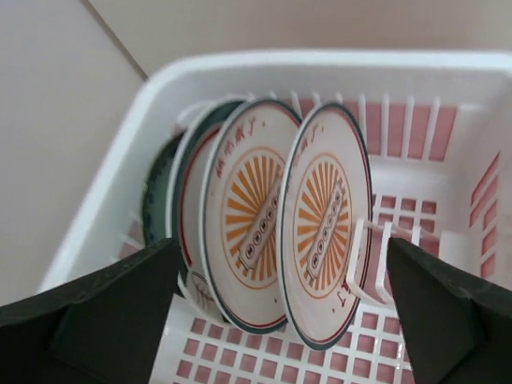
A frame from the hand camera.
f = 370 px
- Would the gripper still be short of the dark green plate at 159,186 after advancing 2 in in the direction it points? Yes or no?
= Yes.
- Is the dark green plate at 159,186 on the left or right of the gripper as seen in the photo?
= left
